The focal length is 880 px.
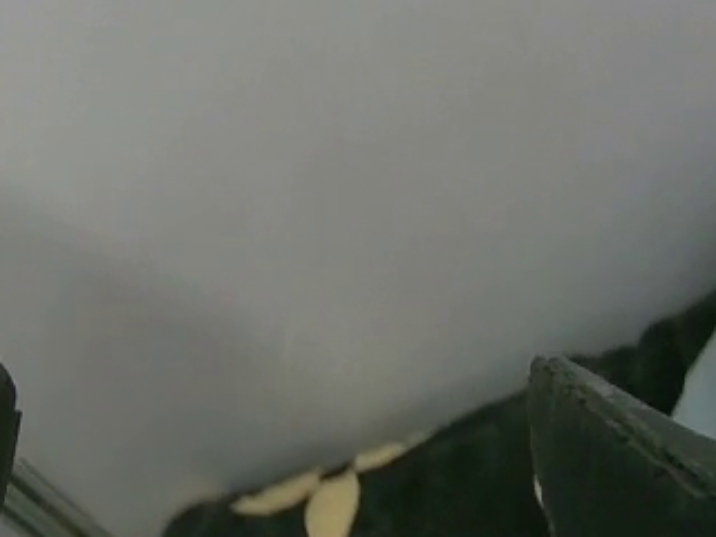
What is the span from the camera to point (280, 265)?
0.557m

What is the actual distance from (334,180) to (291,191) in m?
0.026

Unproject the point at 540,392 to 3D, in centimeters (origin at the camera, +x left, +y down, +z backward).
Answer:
(-2.9, 2.0, -14.7)

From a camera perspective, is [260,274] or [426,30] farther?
[260,274]

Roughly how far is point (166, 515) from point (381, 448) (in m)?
0.217

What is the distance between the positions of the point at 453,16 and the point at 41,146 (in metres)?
0.237

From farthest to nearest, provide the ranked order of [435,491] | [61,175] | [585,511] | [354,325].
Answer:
[354,325]
[435,491]
[61,175]
[585,511]

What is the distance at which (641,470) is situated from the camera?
4.20 inches

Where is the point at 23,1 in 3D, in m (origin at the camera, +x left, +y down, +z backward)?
(0.169, -0.135, -0.425)

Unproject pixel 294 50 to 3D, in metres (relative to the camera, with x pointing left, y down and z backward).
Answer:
(0.035, -0.115, -0.462)

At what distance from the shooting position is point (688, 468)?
99 mm

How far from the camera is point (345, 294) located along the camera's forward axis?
0.579 metres

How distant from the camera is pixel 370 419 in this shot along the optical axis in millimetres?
665

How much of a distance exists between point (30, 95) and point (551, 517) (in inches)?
15.83

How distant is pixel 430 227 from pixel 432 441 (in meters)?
0.144

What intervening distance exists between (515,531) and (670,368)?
5.74 inches

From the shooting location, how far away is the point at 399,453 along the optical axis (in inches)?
23.48

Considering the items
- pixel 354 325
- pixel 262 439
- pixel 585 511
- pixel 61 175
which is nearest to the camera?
pixel 585 511

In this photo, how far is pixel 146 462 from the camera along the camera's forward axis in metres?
0.674

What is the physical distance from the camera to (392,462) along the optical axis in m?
0.586

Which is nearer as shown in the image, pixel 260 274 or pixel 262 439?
pixel 260 274

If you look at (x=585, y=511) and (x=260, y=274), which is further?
(x=260, y=274)

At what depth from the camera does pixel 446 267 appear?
1.881 ft
